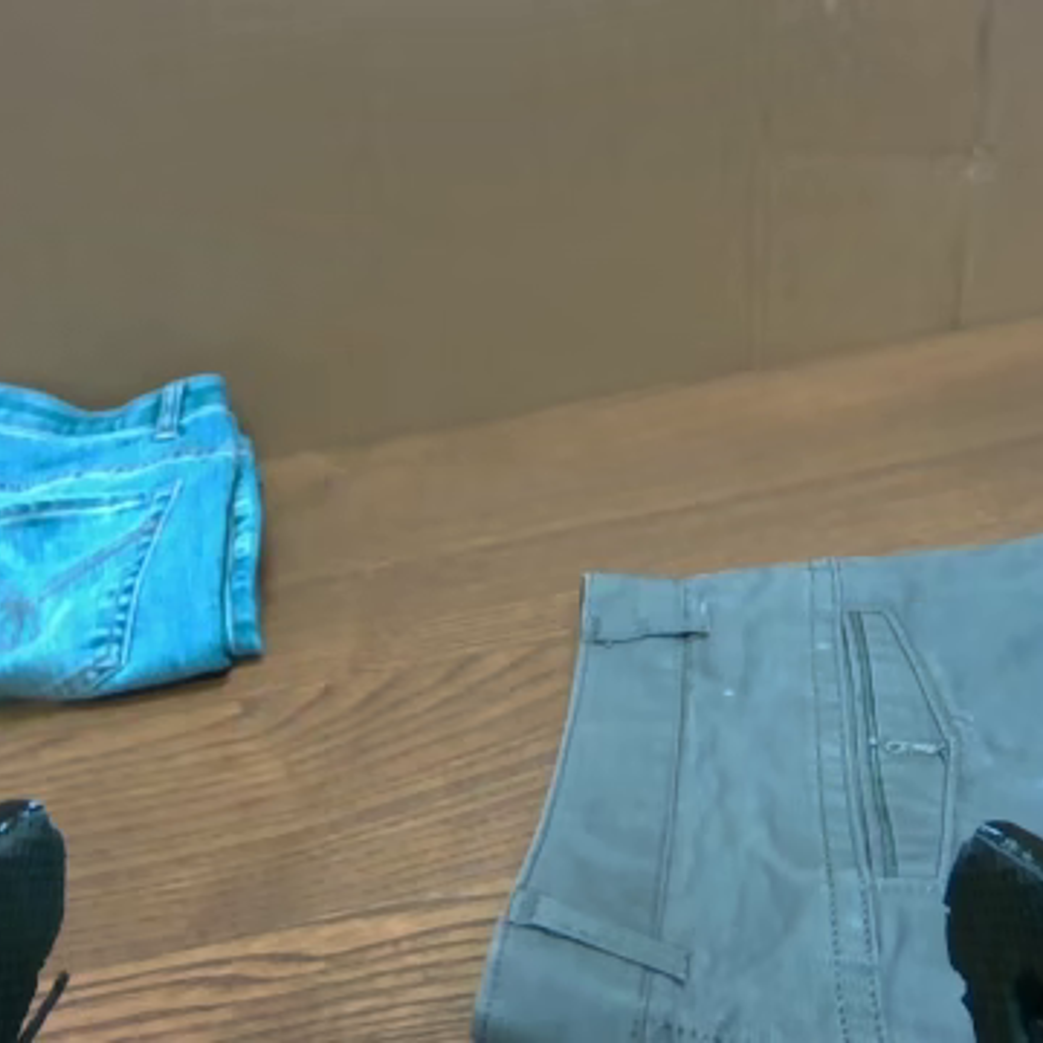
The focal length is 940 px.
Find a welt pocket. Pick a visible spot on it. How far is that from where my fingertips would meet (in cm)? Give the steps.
Where the fingertips would meet: pixel (505, 856), depth ~ 9.5 cm
Welt pocket: pixel (893, 708), depth ~ 34.2 cm
Ahead = object depth - fingertip depth = 34.2 - 9.5 = 24.7 cm
Right of the fingertips ~ 13.9 cm
Down from the fingertips ~ 3.3 cm
Distance = sqrt(ahead**2 + right**2 + down**2) = sqrt(24.7**2 + 13.9**2 + 3.3**2) = 28.5 cm
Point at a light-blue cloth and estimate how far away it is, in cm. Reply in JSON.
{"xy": [36, 566], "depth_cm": 45.2}
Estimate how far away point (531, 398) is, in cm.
62.2
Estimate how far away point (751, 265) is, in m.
0.60
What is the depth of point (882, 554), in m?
0.43
